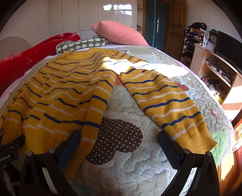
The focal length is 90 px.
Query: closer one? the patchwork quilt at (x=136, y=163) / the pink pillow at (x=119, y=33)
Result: The patchwork quilt is closest.
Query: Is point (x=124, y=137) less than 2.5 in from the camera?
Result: nope
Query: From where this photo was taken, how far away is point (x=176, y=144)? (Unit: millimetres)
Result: I'd say 73 mm.
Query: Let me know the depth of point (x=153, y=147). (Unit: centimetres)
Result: It's roughly 10.3 cm from the lens.
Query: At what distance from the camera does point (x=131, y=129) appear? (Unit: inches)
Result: 4.8 in, roughly.
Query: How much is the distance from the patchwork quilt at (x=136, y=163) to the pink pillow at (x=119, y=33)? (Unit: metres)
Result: I'd say 0.662 m.
